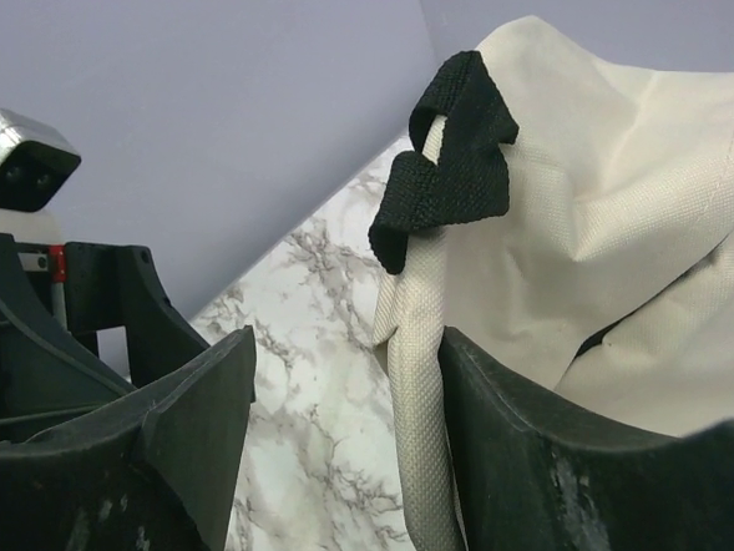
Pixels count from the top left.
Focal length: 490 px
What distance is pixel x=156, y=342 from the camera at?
~28.6cm
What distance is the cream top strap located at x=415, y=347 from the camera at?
~12.6cm
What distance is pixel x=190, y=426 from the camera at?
~9.2cm
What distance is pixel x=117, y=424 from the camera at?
~7.7cm
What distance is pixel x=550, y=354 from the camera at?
~19.0cm
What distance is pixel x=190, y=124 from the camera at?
~59.9cm
